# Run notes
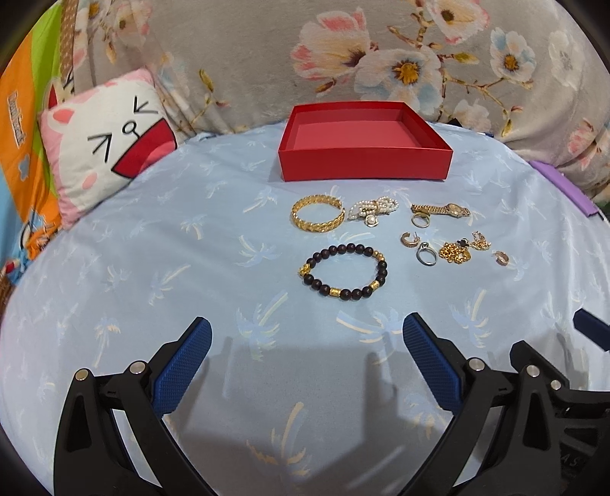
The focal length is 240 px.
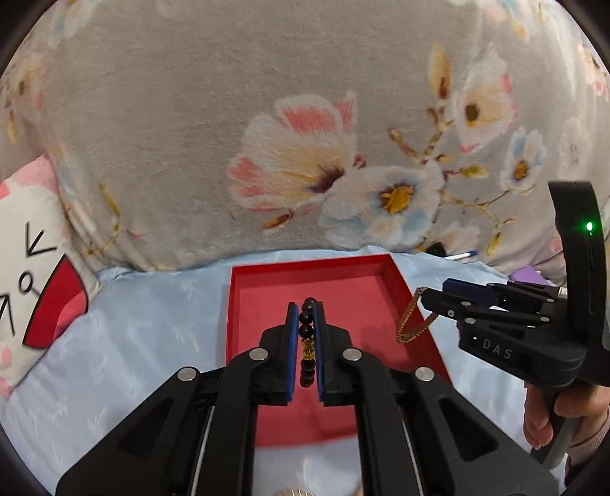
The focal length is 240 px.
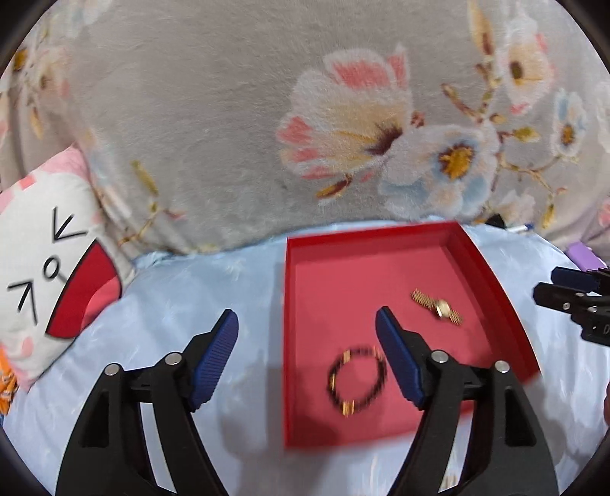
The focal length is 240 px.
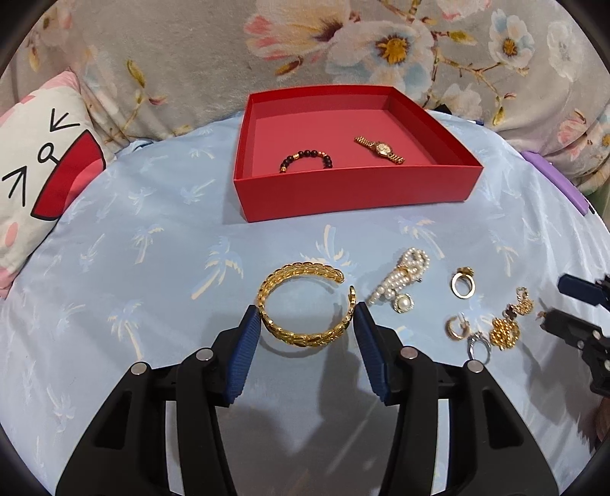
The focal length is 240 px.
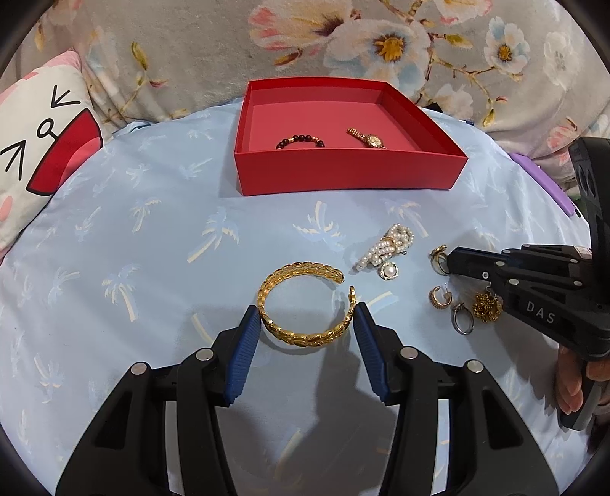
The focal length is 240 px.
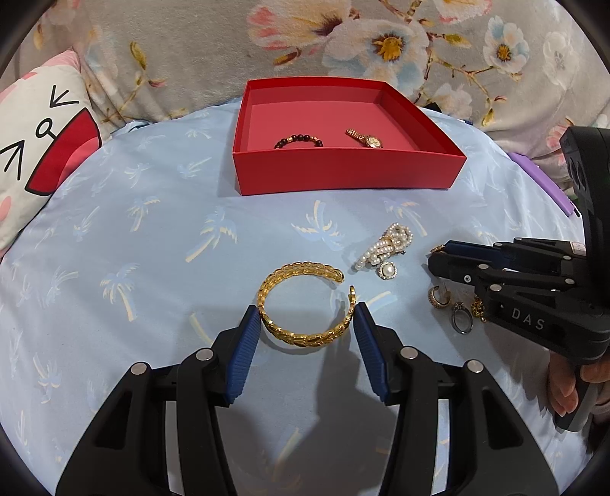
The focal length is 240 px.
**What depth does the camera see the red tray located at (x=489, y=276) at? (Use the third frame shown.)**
21.3 cm

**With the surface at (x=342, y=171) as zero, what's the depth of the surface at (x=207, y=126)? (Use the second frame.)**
-7.1 cm

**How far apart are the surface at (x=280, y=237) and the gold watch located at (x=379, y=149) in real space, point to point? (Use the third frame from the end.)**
17.1 cm

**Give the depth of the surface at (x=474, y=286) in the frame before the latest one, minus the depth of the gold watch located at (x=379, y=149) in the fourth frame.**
-10.4 cm

